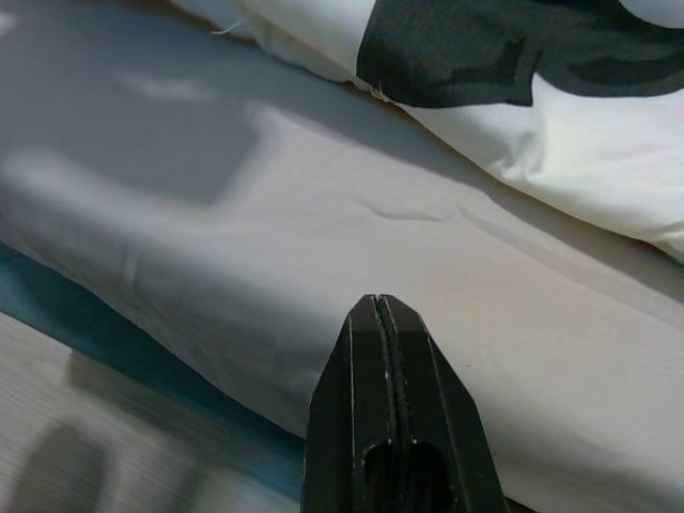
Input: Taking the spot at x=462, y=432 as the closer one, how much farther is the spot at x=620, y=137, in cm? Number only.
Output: 8.2
